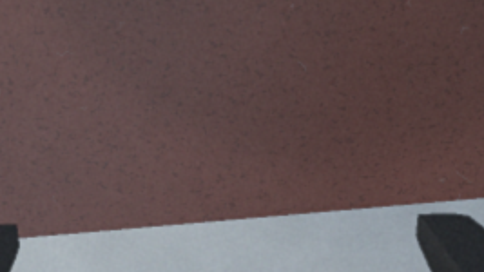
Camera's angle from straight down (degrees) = 36
